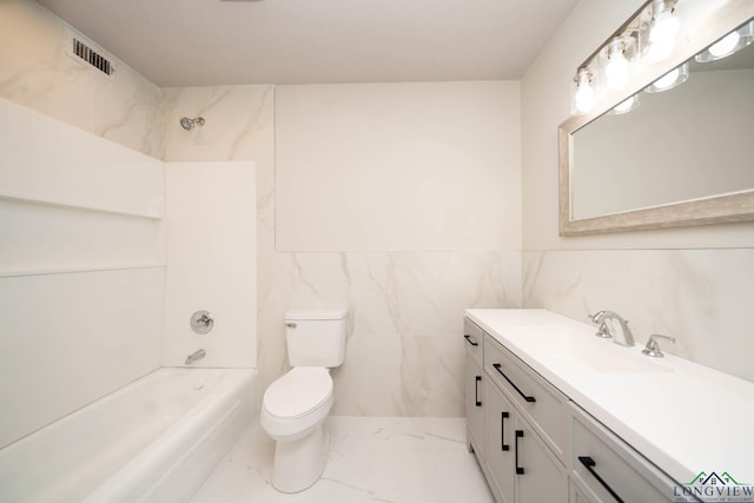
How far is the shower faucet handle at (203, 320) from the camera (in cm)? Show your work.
Endpoints: (201, 309), (201, 334)
True size ≈ 17.4 cm
Size in pixels = 334 − 309 = 25 px
Focal length ≈ 280 px
Distance = focal length × true size ÷ size in pixels = 280 × 17.4 ÷ 25 = 194.9 cm
